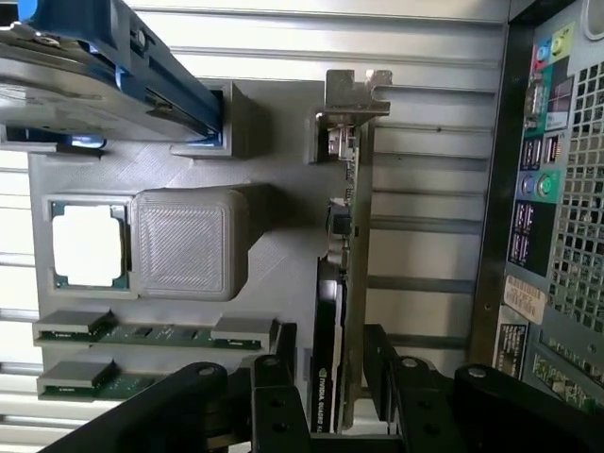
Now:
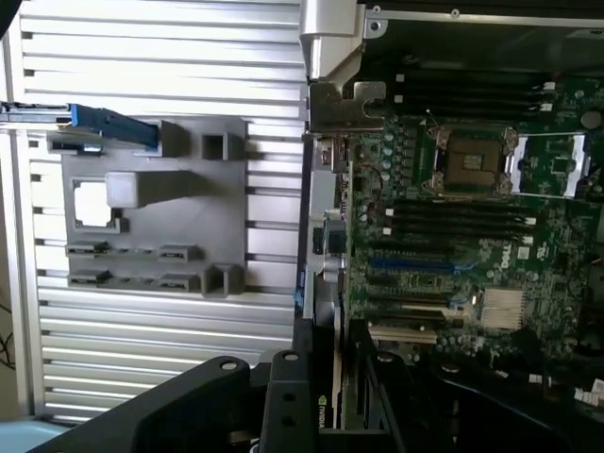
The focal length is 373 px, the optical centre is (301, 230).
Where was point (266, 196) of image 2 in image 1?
[406, 230]
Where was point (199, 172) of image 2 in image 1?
[286, 187]
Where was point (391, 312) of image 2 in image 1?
out of view
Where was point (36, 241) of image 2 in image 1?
out of view
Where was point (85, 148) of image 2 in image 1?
[73, 141]
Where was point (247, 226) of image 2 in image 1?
[365, 286]
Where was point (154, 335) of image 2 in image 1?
out of view
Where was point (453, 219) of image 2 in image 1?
out of view
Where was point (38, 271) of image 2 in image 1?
out of view
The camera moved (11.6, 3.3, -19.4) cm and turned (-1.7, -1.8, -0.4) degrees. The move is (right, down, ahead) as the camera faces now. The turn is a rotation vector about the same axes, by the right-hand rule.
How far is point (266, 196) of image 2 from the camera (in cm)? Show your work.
Same point in image 1: (406, 230)
Lens distortion: small
Without the rotation = (406, 230) rotated by (1.7, 1.8, 0.4) degrees = (419, 220)
Disparity in x = 419 - 266 = 153 px
Pixels from centre = 419 - 301 = 118 px
Depth = (focal length · move right - pixels from centre · move ahead) / disparity = (373 · 11.6 - 118 · (-19.4)) / 153 = (4326.8 - (-2289.2)) / 153 = 6616 / 153 = 43.2 cm
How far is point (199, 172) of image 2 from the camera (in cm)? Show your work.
Same point in image 1: (286, 187)
Lens distortion: small
Without the rotation = (286, 187) rotated by (1.7, 1.8, 0.4) degrees = (298, 176)
Disparity in x = 298 - 199 = 99 px
Pixels from centre = 298 - 301 = -3 px
Depth = (focal length · move right - pixels from centre · move ahead) / disparity = (373 · 11.6 - (-3) · (-19.4)) / 99 = (4326.8 - 58.2) / 99 = 4268.6 / 99 = 43.1 cm
